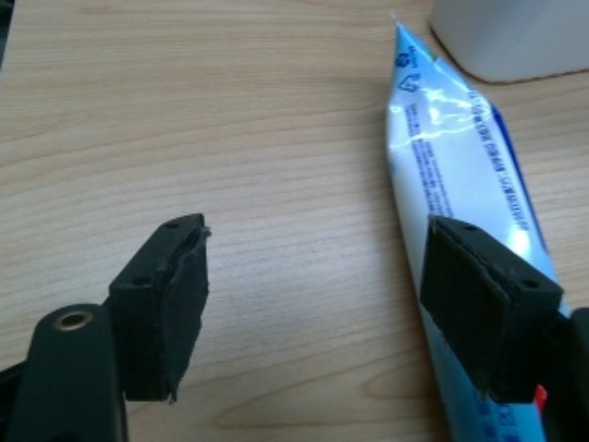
Measured from the camera, pixel (492, 146) is 0.152 m away.
The range from the camera to pixel (416, 255) is 0.146 m.
The distance from pixel (492, 146) to pixel (416, 255) is 0.050 m.
The depth at pixel (380, 422) is 0.132 m.
Comparing pixel (126, 192) with pixel (381, 382), the nearer to the camera is pixel (381, 382).
The camera sees pixel (411, 356) at a depth of 0.144 m.
